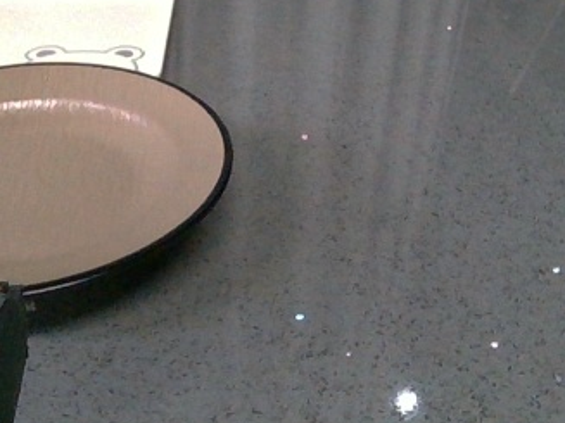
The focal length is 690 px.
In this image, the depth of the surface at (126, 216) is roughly 0.367 meters.
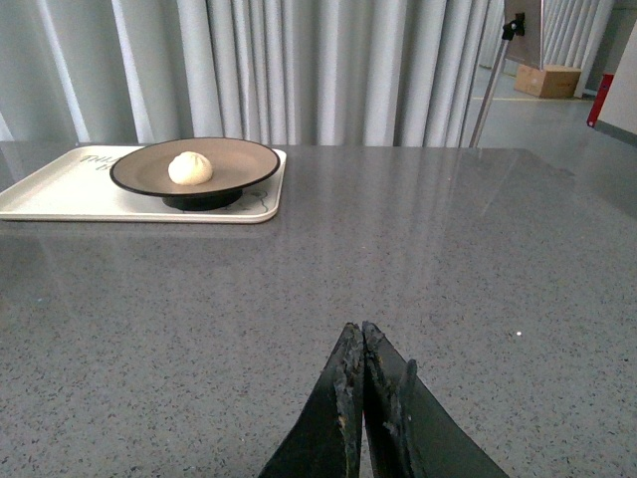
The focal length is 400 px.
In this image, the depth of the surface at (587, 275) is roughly 0.418 meters.
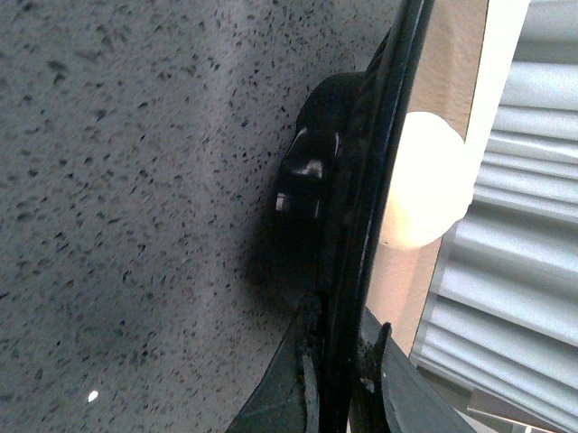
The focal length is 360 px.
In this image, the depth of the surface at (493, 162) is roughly 0.564 meters.
